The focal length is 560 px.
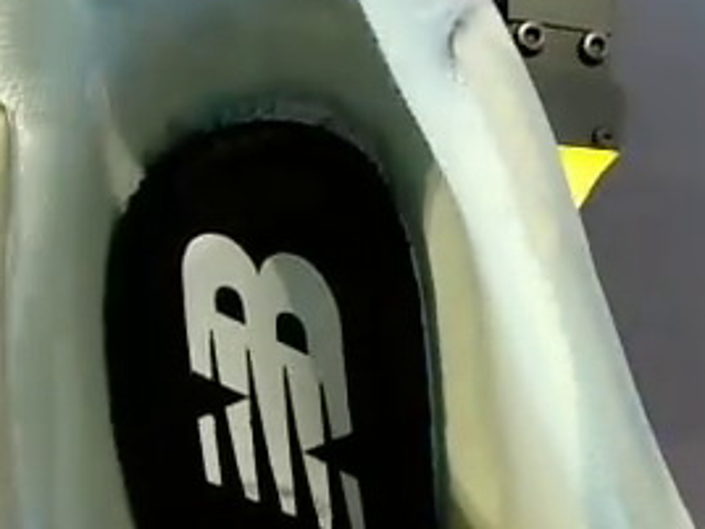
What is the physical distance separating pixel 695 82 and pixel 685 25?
1.02 inches

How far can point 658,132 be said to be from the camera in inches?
5.82

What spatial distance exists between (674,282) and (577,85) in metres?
0.083

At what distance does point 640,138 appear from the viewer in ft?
0.483

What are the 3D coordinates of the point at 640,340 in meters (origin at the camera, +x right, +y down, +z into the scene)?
(0.077, 0.019, 0.134)

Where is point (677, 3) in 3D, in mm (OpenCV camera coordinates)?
(108, -100, 161)

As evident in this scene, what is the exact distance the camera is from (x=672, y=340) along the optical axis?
0.438 ft

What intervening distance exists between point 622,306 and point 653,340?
1.3cm

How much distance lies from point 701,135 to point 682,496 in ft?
0.368

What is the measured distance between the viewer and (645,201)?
5.61 inches

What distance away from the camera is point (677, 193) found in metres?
0.143

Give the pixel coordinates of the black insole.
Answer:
(264, 393)

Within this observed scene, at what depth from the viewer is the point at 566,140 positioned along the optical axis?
3.28 inches

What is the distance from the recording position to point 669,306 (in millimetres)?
136

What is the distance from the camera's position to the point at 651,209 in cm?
14.2
